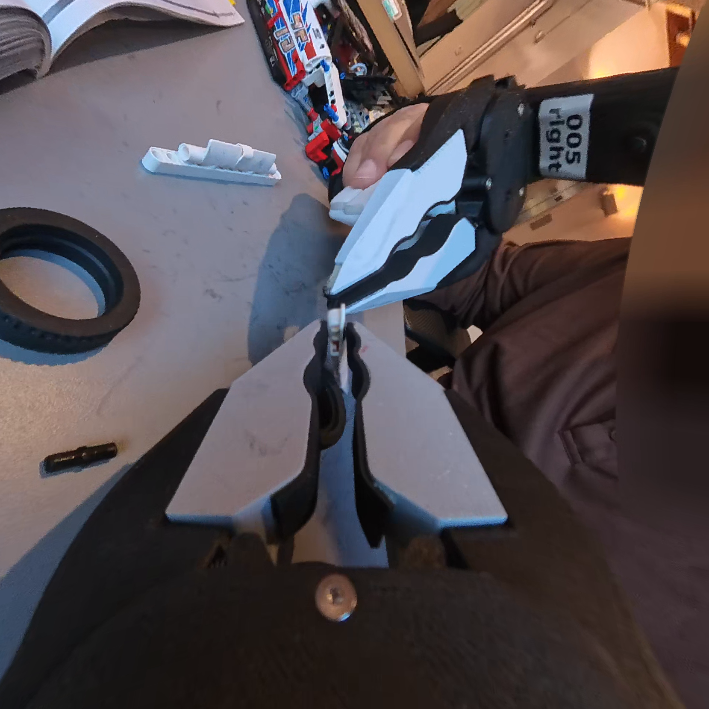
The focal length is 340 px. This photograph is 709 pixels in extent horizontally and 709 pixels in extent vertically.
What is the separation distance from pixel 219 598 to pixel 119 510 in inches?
1.16

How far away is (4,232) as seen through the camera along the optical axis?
0.292ft

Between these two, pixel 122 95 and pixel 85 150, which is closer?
pixel 85 150

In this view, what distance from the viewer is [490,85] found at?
0.173 meters

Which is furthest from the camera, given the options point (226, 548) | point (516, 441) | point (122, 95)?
point (516, 441)

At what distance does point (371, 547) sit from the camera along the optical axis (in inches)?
7.30

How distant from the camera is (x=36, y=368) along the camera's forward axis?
95 mm

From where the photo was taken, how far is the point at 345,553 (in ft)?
0.554

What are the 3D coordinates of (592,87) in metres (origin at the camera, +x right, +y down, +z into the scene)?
(0.113, -0.126, 0.171)

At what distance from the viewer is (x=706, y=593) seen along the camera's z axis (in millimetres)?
217

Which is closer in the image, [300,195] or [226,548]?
[226,548]

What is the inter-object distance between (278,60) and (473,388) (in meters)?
0.371

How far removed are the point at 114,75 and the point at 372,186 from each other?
0.435ft

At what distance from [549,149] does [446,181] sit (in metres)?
0.080

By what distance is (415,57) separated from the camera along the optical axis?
692 mm

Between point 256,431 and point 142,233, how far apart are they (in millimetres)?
112

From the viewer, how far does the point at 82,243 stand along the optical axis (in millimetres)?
108

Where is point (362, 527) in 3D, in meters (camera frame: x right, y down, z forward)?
(0.004, 0.093, 0.183)

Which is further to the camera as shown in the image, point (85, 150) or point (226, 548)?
point (85, 150)

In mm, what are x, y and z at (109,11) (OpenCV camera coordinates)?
(-103, -144, 141)

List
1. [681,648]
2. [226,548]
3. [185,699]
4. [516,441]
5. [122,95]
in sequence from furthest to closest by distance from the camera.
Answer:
[516,441]
[681,648]
[122,95]
[226,548]
[185,699]

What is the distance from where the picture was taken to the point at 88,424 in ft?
0.330

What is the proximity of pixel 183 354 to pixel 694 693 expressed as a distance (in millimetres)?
326
